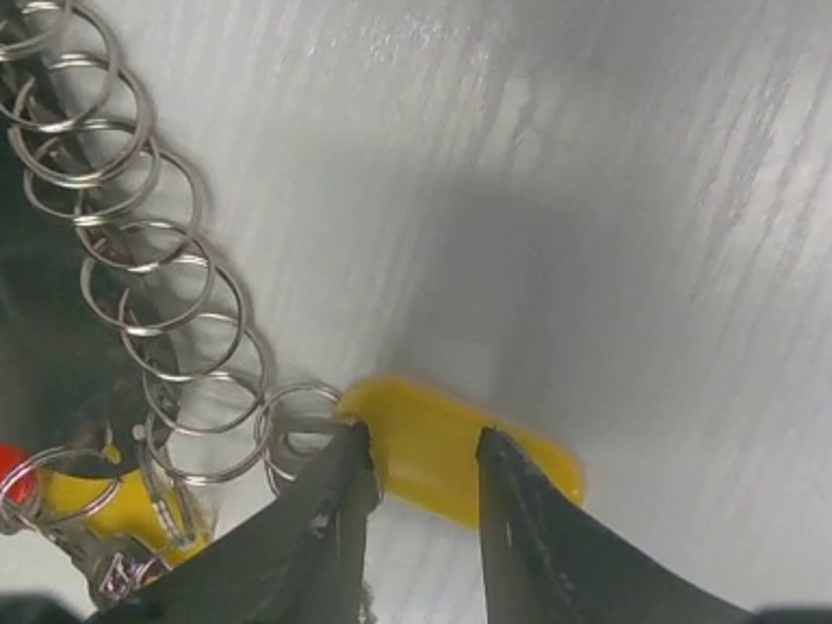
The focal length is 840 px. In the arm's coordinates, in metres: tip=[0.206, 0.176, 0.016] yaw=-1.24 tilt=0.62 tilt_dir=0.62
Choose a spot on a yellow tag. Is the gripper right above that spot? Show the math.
Yellow tag: at (423, 434)
Spot straight below the gripper: (417, 442)
Error right in the image ≈ 0.001 m
Error up in the image ≈ 0.002 m
Image right, in the arm's axes = (cos(yaw), sin(yaw)) = (cos(-1.24), sin(-1.24)) = (0.325, -0.946)
Image up, in the arm's axes = (-sin(yaw), cos(yaw)) = (0.946, 0.325)
Move = error right × image right + error up × image up = 0.001 × (0.325, -0.946) + 0.002 × (0.946, 0.325) = (0.002, 0.000) m
New position = tip + move = (0.206, 0.176) + (0.002, 0.000) = (0.208, 0.176) m
Length of the move = √(0.002² + 0.000²) = 0.002 m
Lined up (within 0.02 m)? 0.002 < 0.02, so yes
